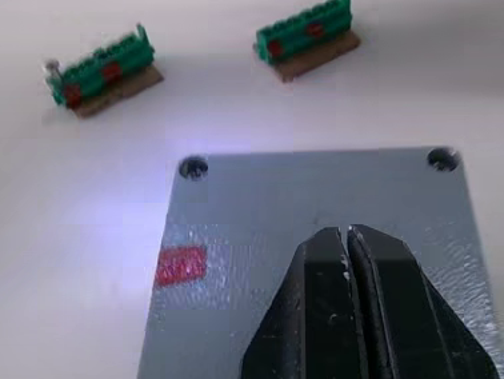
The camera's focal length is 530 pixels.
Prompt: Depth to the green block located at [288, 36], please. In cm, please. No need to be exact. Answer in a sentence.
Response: From where the picture was taken, the green block located at [288, 36] is about 23 cm away.

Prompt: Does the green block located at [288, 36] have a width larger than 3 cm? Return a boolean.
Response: false

